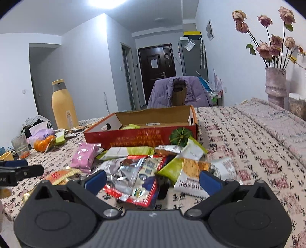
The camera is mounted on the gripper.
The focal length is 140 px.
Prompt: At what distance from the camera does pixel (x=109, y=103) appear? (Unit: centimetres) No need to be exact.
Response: 291 cm.

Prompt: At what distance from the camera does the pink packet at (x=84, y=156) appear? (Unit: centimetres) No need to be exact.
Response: 33 cm.

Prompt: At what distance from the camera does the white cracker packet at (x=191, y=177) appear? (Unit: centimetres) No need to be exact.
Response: 23 cm.

